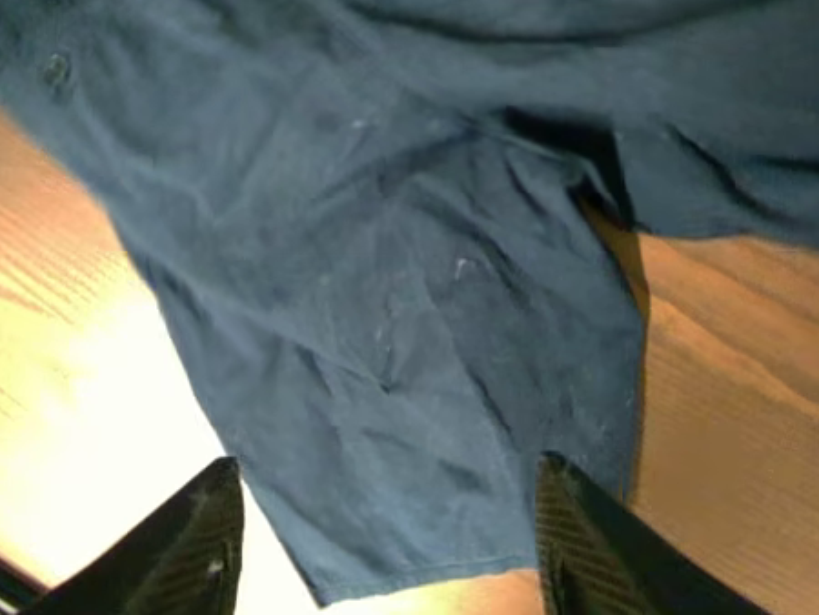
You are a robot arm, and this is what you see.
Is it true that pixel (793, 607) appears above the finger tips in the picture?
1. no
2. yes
1. no
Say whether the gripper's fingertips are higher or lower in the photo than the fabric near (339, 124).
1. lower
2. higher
1. lower
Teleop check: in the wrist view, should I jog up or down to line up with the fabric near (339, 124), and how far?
Up 16 mm.
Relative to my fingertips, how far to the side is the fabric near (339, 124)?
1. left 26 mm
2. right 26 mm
1. left 26 mm
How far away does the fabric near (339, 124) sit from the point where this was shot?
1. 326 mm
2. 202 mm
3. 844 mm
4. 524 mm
1. 326 mm
